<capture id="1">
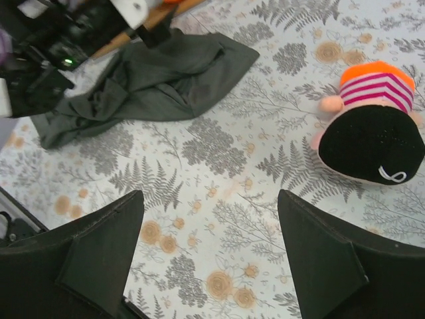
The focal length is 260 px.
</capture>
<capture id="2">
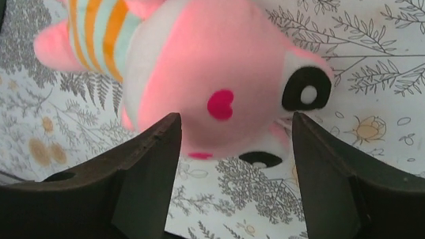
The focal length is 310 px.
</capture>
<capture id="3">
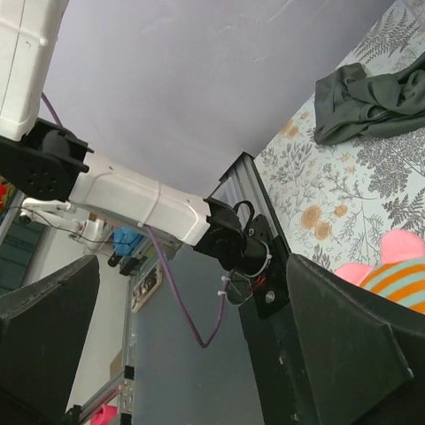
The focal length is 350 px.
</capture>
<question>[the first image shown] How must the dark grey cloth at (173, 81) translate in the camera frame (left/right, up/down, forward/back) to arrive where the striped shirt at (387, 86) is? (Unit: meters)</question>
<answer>right 0.290, down 0.061 and back 0.177</answer>
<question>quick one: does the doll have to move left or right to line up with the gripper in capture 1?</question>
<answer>left</answer>
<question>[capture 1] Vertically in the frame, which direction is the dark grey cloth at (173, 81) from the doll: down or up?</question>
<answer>up</answer>
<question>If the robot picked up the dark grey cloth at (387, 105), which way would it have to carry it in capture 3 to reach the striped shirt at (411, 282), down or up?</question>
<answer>down</answer>
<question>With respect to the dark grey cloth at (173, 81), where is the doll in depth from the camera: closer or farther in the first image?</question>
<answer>closer</answer>
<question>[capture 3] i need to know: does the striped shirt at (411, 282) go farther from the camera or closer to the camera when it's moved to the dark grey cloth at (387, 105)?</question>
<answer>farther</answer>
